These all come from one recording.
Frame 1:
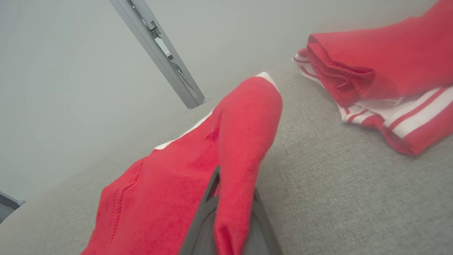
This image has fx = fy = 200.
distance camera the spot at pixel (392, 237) 10.4 centimeters
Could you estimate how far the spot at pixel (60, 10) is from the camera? 54.7 centimeters
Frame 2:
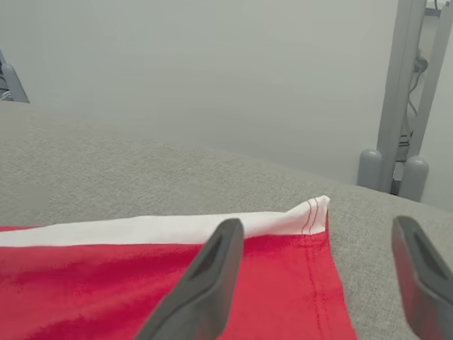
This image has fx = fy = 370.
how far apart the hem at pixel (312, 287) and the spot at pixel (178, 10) 58.8 centimeters
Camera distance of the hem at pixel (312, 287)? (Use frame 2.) 21.5 centimeters
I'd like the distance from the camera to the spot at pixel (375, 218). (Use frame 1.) 11.4 centimeters
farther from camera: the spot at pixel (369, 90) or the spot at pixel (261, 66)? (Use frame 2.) the spot at pixel (261, 66)
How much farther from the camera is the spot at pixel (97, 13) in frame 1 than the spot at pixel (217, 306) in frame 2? 47.4 centimeters
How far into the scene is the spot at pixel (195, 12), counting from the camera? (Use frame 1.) 57.5 centimeters
